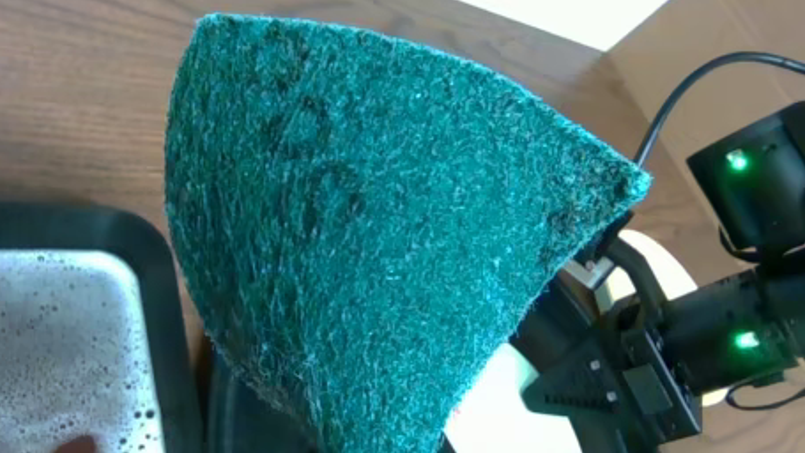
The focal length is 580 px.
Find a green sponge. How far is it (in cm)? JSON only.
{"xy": [391, 191], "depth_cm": 7.9}
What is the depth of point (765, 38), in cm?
78.9
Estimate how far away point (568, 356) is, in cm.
35.5
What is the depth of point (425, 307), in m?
0.077
